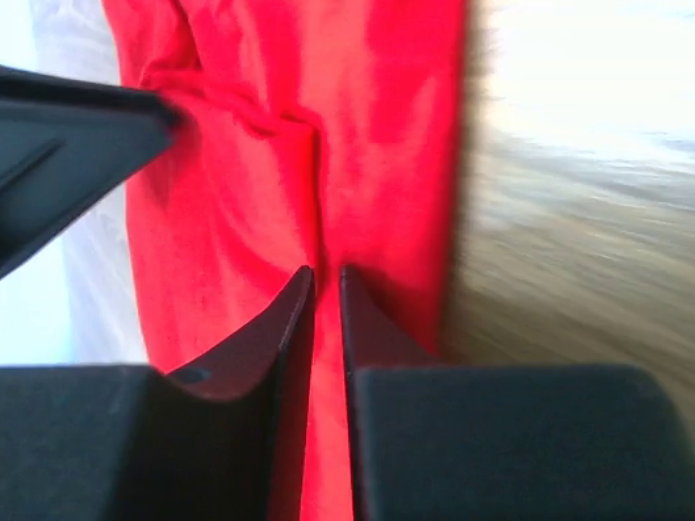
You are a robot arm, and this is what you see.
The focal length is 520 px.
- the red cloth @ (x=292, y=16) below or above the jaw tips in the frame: above
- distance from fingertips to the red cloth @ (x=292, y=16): 7.5 centimetres
